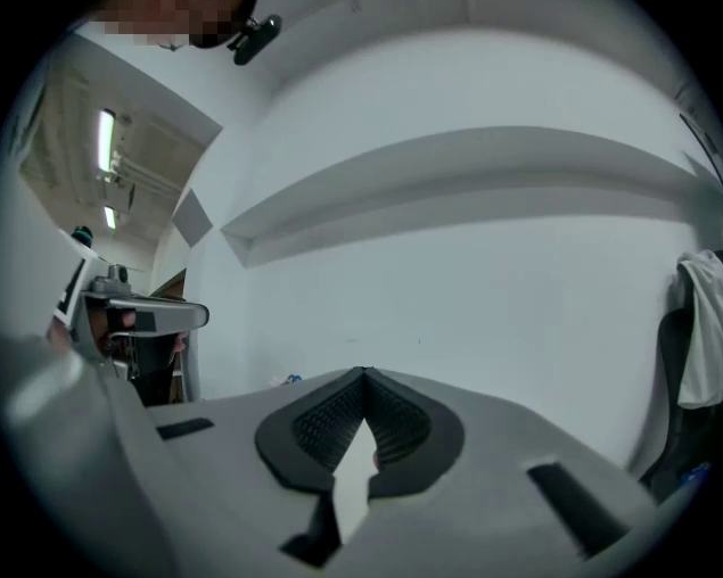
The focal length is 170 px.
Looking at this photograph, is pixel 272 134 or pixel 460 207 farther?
pixel 272 134

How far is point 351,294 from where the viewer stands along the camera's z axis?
19.18 inches

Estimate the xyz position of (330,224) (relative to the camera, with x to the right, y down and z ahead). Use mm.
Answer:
(-104, -217, 553)

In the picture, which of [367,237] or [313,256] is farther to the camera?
[313,256]

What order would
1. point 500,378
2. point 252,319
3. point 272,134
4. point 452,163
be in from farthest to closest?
point 252,319, point 272,134, point 452,163, point 500,378

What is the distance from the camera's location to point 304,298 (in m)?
0.56

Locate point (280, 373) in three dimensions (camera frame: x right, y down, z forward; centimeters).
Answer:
(-29.2, 30.8, 55.5)

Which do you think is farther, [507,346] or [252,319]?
[252,319]

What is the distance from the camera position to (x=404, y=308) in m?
0.42

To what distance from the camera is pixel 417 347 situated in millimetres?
395

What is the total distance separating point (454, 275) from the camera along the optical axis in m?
0.38

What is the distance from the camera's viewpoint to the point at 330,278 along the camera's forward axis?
52.4cm

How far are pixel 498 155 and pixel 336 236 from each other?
51.7cm

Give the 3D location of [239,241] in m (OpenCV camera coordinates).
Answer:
(-0.581, -0.223, 0.705)

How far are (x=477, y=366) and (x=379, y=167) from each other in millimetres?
545

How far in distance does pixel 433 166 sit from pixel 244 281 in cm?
86.2

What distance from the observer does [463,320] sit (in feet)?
1.18

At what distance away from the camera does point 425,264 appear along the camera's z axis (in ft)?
1.36

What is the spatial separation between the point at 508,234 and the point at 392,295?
0.34 meters

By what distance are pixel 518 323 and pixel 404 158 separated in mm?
477

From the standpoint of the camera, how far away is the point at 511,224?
33.4 centimetres

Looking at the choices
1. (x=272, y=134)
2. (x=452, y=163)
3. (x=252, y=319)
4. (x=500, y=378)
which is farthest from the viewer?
(x=252, y=319)

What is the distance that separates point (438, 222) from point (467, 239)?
87mm
